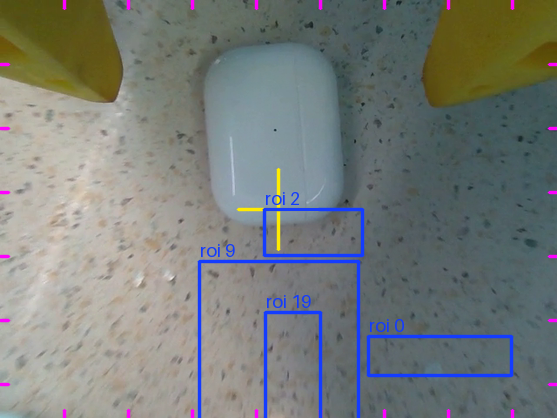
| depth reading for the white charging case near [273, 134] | 11.2 centimetres. |
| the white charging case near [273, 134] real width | 4.4 centimetres. |
